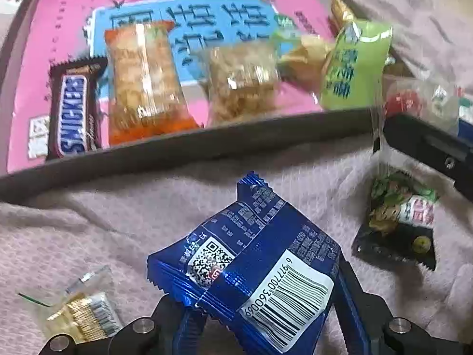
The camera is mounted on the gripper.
> If a pointer moved straight across the picture from left to right, would it pass the green packet near (357, 60) before the orange snack pack near (148, 104)?
No.
> If a pointer moved straight across the picture from right to left, would it pass the green-wrapped snack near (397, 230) before the orange snack pack near (148, 104)?
Yes.
> If y counts upward from the bottom of the image, does min(y of the green-wrapped snack, y of the green packet near (357, 60)) equal the y of the green-wrapped snack?
Yes.
> If the camera pans left, does the green packet near (357, 60) leave the frame earlier or later than whatever is at the centre right now?
Earlier.
> Treated as a south-up map, would the green-wrapped snack lie to the south of the orange snack pack near (148, 104)?
No.
> If your eyes travel up the frame, which of the green packet near (357, 60) or the blue cookie pack near (256, 265) is the final one they meet?
The green packet.
